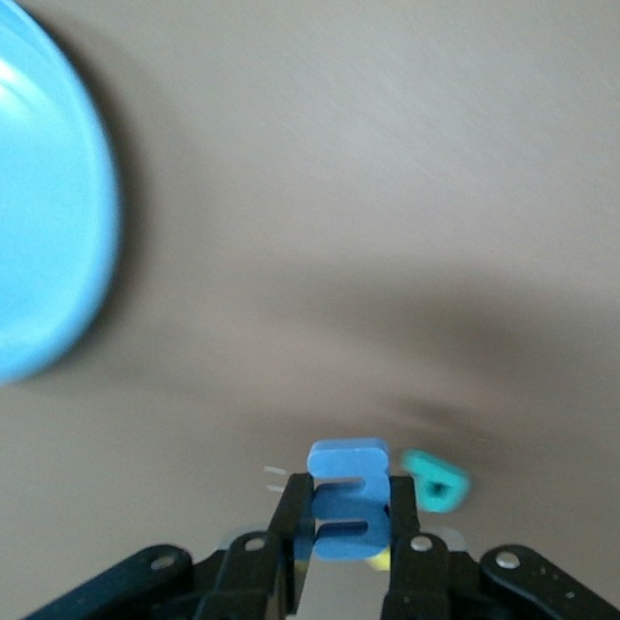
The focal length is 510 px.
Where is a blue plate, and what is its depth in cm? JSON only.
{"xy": [41, 210], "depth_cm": 25.1}
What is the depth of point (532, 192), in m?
0.23
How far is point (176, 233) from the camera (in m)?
0.26
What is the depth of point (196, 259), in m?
0.26
